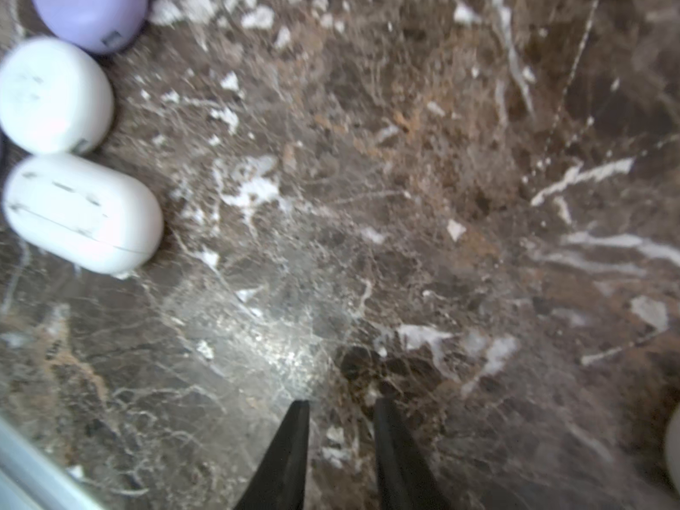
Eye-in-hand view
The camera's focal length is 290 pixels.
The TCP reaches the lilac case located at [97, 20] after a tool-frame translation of 10.7 cm to the left, 11.6 cm up and 9.3 cm forward.
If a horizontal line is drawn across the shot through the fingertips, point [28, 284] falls above it.
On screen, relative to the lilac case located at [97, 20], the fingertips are lower.
